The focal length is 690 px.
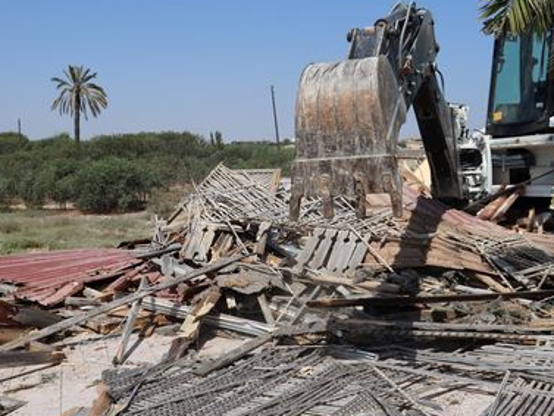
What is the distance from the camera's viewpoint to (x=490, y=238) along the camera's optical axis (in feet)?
29.5

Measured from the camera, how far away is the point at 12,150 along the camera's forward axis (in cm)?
5580

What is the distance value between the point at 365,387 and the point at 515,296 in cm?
297

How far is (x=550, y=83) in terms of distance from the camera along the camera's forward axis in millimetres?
9833

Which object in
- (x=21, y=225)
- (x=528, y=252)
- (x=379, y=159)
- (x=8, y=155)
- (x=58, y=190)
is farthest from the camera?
(x=8, y=155)

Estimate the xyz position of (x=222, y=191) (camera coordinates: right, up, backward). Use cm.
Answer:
(-94, 28, -1200)

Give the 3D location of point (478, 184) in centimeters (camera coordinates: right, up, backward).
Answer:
(317, 37, -1082)

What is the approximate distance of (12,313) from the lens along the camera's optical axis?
8.67m

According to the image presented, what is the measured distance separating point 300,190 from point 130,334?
3.57 meters

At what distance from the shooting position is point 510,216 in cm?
1079

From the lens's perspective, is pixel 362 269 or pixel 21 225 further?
pixel 21 225

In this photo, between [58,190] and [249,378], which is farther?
[58,190]

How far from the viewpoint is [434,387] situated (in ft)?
19.1

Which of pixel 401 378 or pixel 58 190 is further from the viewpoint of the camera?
pixel 58 190

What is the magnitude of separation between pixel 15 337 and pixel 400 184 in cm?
552

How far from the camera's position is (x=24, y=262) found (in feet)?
36.6

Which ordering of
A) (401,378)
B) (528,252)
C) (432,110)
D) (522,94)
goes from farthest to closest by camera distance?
(522,94) > (528,252) > (432,110) > (401,378)

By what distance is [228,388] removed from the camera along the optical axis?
609 cm

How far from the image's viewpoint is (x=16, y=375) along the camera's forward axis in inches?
277

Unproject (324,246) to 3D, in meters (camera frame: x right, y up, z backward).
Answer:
(0.64, -0.52, -9.44)

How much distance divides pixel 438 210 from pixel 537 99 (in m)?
2.33

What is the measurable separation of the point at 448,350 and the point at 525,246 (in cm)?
267

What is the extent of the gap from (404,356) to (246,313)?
250cm
